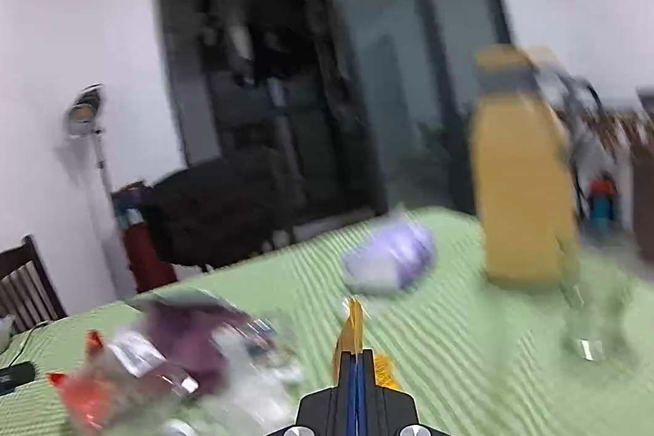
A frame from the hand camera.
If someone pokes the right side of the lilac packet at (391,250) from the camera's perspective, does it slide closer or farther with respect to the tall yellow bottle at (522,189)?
farther
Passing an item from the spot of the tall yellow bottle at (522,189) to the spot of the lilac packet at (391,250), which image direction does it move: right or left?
left
